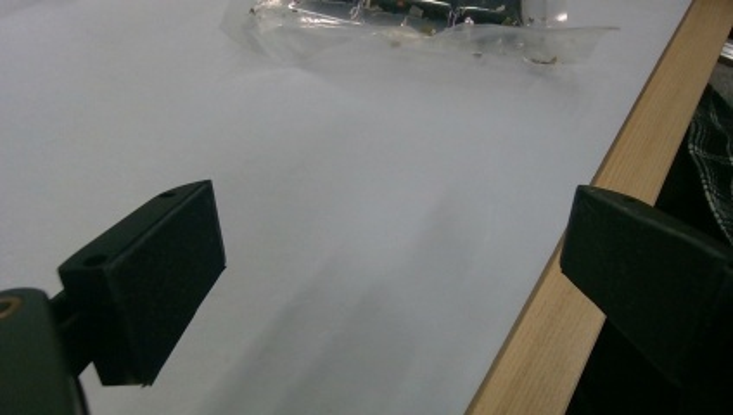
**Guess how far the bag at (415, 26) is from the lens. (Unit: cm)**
23.6

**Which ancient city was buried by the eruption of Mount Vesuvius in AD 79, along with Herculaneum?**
Pompeii

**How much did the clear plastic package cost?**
I can't tell its price from a photo.

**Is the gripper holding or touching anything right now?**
No, nothing is between its fingers.

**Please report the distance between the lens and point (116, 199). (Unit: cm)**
15.8

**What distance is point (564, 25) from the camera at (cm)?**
24.9

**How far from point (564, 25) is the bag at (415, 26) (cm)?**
10.3

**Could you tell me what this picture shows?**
Two dark gripper fingers are spread open above a white surface with a wooden edge, with a clear plastic package lying at the far side.

